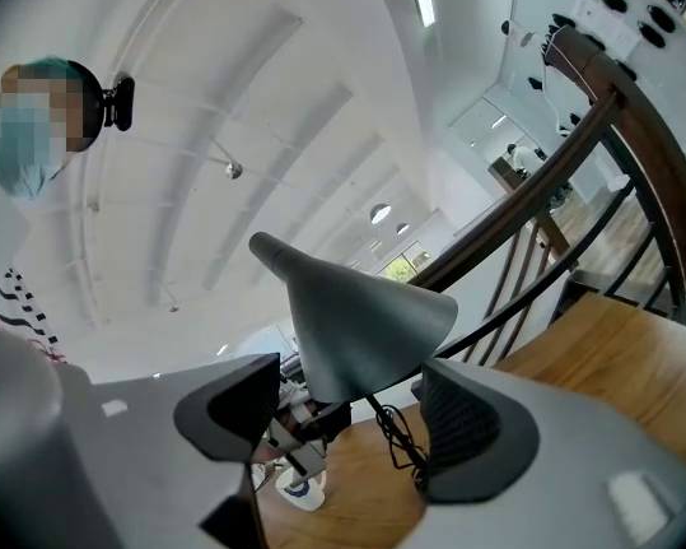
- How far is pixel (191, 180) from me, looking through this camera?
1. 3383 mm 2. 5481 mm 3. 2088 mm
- 3
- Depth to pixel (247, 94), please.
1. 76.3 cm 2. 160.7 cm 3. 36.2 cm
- 2
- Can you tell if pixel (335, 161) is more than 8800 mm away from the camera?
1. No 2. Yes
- 1
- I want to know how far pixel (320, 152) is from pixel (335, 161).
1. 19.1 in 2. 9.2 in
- 1
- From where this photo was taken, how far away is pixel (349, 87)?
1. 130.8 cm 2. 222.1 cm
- 2
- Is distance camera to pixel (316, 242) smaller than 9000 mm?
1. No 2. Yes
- 2
